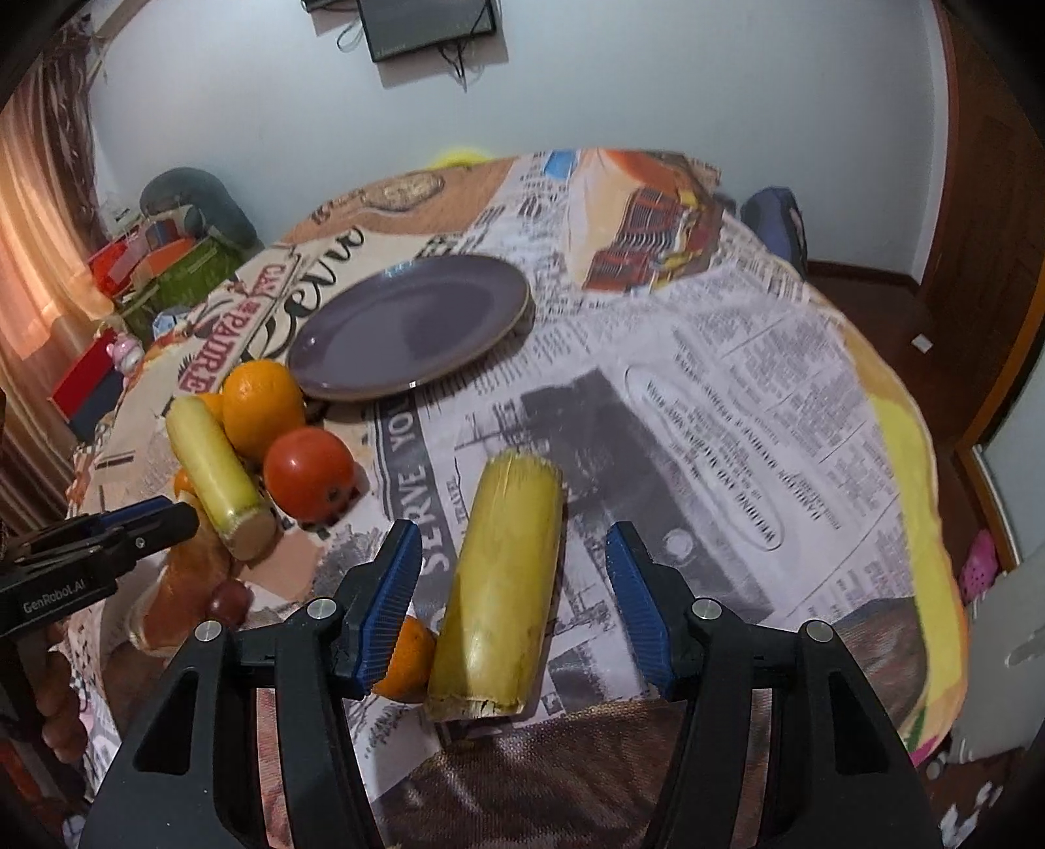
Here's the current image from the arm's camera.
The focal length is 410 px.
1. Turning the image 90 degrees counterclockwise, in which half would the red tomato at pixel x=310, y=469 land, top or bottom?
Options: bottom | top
bottom
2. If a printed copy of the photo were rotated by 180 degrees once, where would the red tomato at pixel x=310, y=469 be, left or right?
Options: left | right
right
